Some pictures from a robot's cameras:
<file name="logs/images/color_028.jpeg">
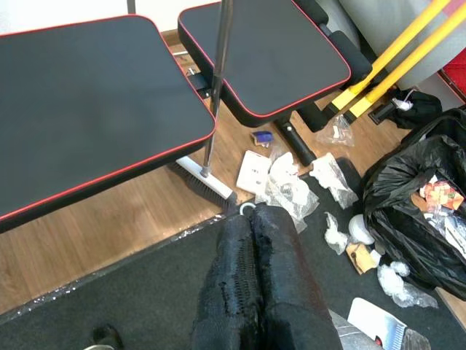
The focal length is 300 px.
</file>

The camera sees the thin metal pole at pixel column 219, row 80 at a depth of 46 centimeters.
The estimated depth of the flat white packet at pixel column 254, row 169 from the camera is 95 centimeters.
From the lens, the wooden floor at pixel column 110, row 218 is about 77 centimeters away.
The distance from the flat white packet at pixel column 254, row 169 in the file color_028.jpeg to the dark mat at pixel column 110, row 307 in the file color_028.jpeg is 55 centimeters.
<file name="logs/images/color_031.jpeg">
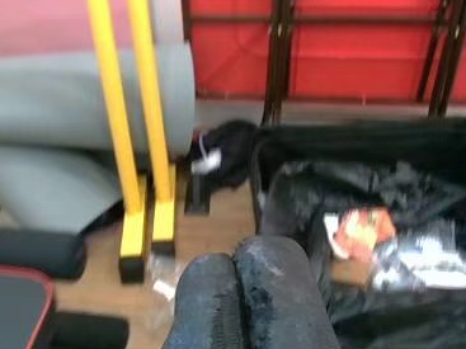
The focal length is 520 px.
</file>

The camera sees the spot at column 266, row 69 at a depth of 127 centimeters.
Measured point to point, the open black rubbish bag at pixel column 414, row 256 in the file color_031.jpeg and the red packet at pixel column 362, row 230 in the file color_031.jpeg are 10 centimeters apart.
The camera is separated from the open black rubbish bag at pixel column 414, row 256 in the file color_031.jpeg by 97 centimeters.
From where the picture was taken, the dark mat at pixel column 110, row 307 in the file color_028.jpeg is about 69 centimeters away.
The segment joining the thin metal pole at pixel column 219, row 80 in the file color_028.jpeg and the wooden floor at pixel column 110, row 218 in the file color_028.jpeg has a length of 50 centimeters.
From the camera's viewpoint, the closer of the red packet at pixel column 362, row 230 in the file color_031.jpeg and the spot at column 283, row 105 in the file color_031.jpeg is the red packet at pixel column 362, row 230 in the file color_031.jpeg.
